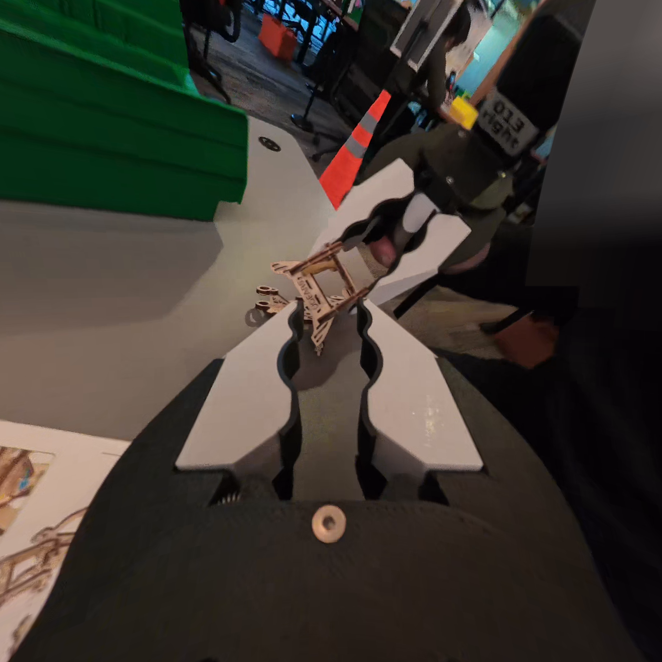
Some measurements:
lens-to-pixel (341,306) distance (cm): 16.5
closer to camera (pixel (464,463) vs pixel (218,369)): pixel (464,463)
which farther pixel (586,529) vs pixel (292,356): pixel (586,529)
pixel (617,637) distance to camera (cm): 4.1
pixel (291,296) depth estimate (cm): 26.1
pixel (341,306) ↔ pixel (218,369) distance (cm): 9.1
